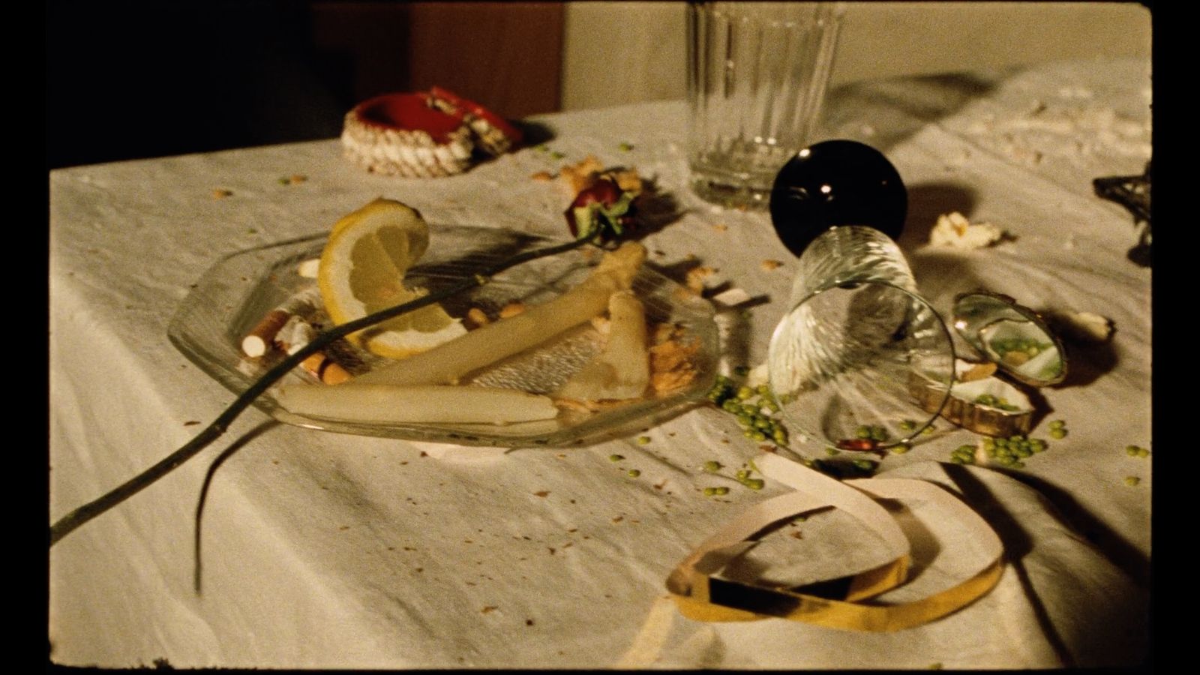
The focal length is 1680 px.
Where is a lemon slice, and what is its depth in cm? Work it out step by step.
Position in the image: (382, 279)
Edges: (355, 211), (411, 355)
Apparent span = √((411 − 355)² + (355 − 211)²) = 155 px
Physical span ≈ 6.6 cm
Distance = focal length × physical span ÷ apparent span = 1680 × 6.6 ÷ 155 = 71.5 cm
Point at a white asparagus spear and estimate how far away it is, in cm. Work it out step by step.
Position in the image: (515, 328)
Edges: (340, 385), (645, 259)
Apparent span = √((645 − 340)² + (385 − 259)²) = 330 px
Physical span ≈ 14.1 cm
Distance = focal length × physical span ÷ apparent span = 1680 × 14.1 ÷ 330 = 71.8 cm
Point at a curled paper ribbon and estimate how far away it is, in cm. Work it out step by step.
Position in the image: (845, 590)
Edges: (670, 575), (1001, 547)
Apparent span = √((1001 − 670)² + (575 − 547)²) = 332 px
Physical span ≈ 11.9 cm
Distance = focal length × physical span ÷ apparent span = 1680 × 11.9 ÷ 332 = 60.2 cm
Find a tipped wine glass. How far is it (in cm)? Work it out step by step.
Position in the image: (851, 304)
Edges: (832, 141), (870, 448)
Apparent span = √((870 − 832)² + (448 − 141)²) = 309 px
Physical span ≈ 13.4 cm
Distance = focal length × physical span ÷ apparent span = 1680 × 13.4 ÷ 309 = 72.9 cm
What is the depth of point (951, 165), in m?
1.006
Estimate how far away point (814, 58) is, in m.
0.915
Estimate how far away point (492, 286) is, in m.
0.780
